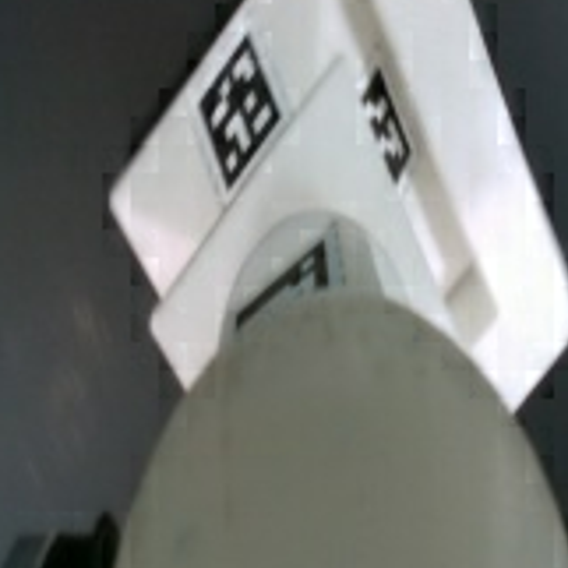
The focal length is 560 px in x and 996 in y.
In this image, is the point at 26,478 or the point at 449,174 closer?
the point at 449,174

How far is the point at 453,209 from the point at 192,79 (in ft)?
0.273

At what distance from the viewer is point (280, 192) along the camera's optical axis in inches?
4.98

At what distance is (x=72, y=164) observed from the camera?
0.188 meters

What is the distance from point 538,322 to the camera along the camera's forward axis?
171 mm

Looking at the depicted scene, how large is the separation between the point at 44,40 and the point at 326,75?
10.3 centimetres

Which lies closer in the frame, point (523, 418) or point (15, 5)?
point (15, 5)

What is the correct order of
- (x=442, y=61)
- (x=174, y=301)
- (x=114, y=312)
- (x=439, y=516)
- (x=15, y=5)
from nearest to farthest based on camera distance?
(x=439, y=516), (x=174, y=301), (x=442, y=61), (x=15, y=5), (x=114, y=312)

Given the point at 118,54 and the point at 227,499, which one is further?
the point at 118,54

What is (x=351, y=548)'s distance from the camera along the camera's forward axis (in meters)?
0.062

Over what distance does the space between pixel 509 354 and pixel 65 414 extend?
0.507ft

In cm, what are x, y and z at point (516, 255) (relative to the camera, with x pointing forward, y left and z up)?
(16.7, -7.1, 0.5)

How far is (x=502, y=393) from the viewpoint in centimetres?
17.6

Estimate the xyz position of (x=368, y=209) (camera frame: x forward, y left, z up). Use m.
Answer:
(0.128, -0.020, 0.010)

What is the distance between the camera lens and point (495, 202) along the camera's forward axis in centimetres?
16.3

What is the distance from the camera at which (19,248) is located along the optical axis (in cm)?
19.3

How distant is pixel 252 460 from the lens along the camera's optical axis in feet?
0.218

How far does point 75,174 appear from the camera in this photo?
188 millimetres

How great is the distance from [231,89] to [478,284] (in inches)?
3.39

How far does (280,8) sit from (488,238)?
0.241 feet

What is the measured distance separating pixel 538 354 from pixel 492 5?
0.065m

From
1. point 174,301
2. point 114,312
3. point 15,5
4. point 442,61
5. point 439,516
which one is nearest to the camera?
point 439,516

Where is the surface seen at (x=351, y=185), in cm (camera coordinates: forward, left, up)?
(12.7, -1.5, 1.3)
